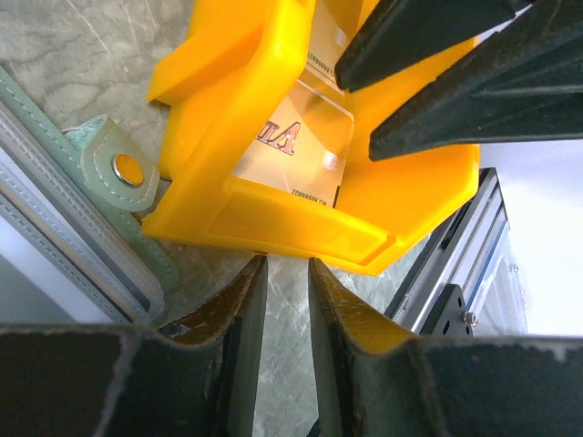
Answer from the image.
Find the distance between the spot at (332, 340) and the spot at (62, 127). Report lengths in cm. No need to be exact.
It comes to 11 cm.
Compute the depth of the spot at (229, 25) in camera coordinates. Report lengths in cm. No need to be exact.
It's 9 cm away.
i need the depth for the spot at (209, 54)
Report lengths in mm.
Roughly 99 mm.
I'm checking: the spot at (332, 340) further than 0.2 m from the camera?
Nope.
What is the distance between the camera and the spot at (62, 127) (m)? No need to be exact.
About 0.11 m from the camera.
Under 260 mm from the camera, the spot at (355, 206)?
Yep.
